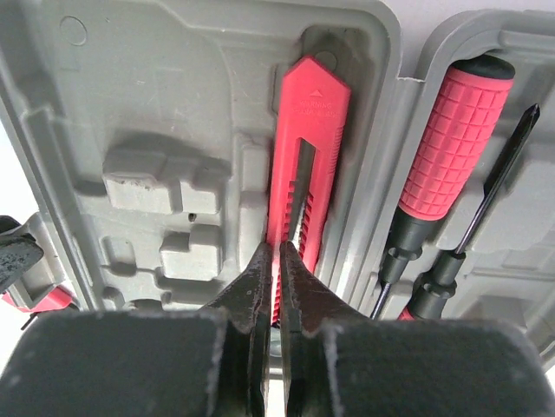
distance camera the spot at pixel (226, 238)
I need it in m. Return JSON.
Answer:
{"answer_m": 0.153}
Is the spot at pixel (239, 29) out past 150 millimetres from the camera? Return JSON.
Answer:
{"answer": false}
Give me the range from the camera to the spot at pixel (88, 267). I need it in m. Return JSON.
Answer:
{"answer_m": 0.158}
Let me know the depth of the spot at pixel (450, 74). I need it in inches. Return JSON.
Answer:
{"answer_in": 3.9}
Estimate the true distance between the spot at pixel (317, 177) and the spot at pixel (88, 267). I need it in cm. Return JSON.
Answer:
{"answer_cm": 11.6}
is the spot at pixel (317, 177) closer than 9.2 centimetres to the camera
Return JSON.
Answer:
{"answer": false}
